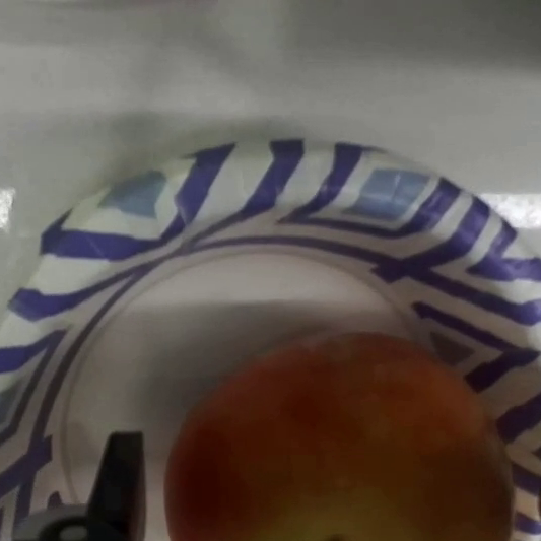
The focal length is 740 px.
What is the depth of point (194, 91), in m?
0.165
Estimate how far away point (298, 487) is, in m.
0.144
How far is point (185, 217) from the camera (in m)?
0.136
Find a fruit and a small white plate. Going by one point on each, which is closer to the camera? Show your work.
Fruit: at (339, 493), depth ≈ 14.4 cm
Small white plate: at (271, 242), depth ≈ 16.9 cm
Compare the depths: 14.4 < 16.9
Closer to the camera: fruit
